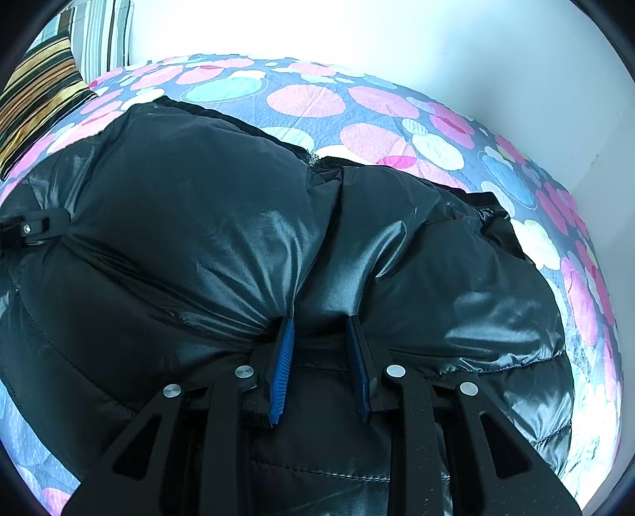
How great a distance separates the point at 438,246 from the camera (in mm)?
127

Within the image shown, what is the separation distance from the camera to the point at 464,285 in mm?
113

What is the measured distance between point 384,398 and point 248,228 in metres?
0.092

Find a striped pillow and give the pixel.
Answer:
[35,91]

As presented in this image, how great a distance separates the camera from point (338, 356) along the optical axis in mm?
107

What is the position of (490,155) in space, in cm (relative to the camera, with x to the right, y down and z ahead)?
(37.4, -24.4, 40.3)

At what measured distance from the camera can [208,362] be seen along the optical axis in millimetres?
91

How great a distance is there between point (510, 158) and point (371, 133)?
44.1 cm

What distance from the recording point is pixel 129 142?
0.105 meters

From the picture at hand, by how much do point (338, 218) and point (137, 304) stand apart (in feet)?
0.375

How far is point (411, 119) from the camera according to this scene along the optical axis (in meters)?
0.379

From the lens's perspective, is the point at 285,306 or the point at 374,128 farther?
the point at 374,128

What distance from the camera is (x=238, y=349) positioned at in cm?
10.0

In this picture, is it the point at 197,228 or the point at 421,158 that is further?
the point at 421,158

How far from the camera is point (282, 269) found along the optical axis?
117 mm

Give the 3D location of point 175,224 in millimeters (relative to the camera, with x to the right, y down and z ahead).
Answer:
(-68, -19, 98)

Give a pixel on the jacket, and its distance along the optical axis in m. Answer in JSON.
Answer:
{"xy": [198, 221], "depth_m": 0.102}

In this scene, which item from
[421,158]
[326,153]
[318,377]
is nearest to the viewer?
[318,377]

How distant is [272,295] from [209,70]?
2.037 ft
